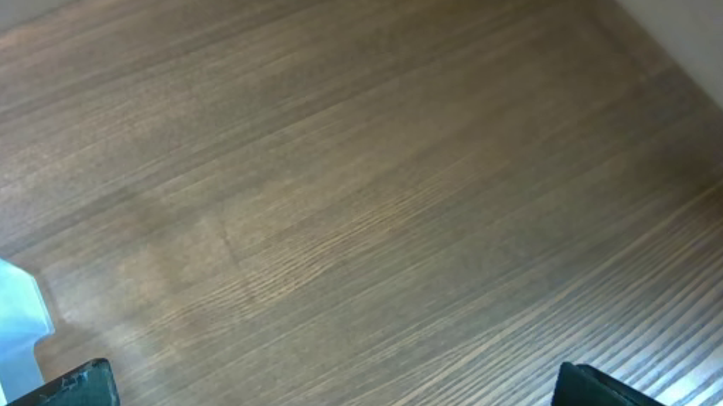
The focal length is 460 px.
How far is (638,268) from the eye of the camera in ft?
1.324

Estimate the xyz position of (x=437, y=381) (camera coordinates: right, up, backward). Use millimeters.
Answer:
(60, -141, -360)

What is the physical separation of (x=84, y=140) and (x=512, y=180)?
395 millimetres

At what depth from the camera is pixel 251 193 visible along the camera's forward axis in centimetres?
40.5

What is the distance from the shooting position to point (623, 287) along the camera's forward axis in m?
0.397

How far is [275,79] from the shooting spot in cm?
44.7

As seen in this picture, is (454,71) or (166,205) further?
(454,71)

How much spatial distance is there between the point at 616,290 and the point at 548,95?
19.5 centimetres

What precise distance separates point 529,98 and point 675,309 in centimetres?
22.7

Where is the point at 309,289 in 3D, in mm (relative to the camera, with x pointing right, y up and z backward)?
(-44, -72, -379)

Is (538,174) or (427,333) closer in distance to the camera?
(427,333)

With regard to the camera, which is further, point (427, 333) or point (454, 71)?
point (454, 71)

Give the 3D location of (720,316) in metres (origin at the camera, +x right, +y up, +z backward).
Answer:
(0.305, -0.096, -0.393)

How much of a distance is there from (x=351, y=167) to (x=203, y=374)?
213mm

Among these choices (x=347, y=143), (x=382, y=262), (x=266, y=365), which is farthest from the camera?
(x=347, y=143)

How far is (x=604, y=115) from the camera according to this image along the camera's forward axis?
17.96 inches

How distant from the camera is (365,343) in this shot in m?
0.367

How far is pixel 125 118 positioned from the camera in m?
0.422

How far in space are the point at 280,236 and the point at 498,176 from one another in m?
0.205

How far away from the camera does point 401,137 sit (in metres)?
0.433

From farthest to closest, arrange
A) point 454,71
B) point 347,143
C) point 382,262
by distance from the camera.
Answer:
1. point 454,71
2. point 347,143
3. point 382,262

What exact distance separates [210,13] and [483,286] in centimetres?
37.8

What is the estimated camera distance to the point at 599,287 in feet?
1.297
